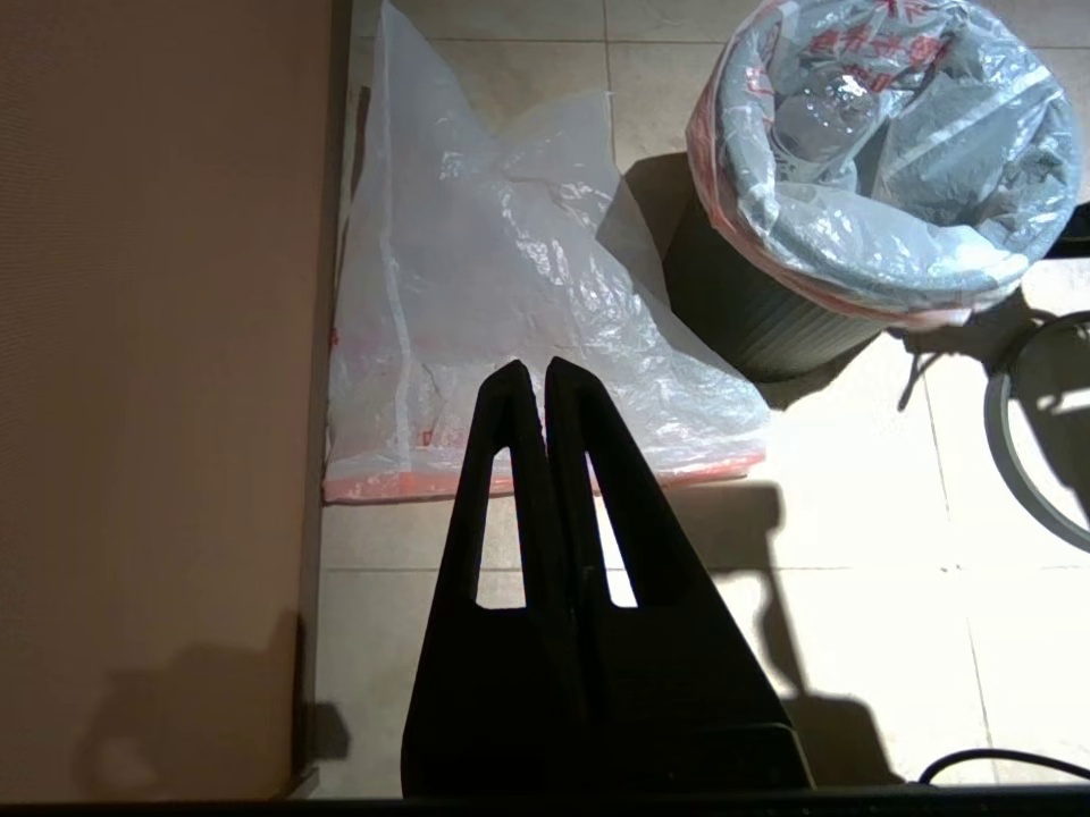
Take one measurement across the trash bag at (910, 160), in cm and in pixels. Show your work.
True size ≈ 24.8 cm
Edges: (721, 60), (1056, 237)
Apparent size = √((1056 − 721)² + (237 − 60)²) = 379 px
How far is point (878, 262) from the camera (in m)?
0.472
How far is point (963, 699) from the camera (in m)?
0.677
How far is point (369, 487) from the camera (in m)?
0.677
